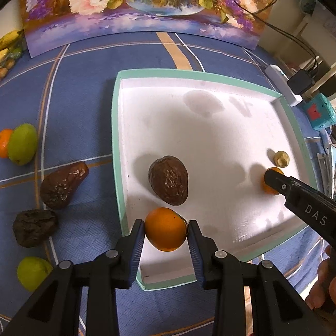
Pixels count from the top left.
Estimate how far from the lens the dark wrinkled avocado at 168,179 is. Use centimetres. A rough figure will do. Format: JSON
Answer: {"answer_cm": 13}
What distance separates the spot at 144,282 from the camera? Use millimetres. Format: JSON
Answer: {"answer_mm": 117}
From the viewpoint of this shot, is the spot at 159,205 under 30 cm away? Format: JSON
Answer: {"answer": true}
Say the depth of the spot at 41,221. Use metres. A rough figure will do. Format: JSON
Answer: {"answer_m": 0.10}
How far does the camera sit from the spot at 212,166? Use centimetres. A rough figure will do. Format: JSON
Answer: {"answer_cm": 17}
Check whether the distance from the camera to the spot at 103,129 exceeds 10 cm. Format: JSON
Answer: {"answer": true}
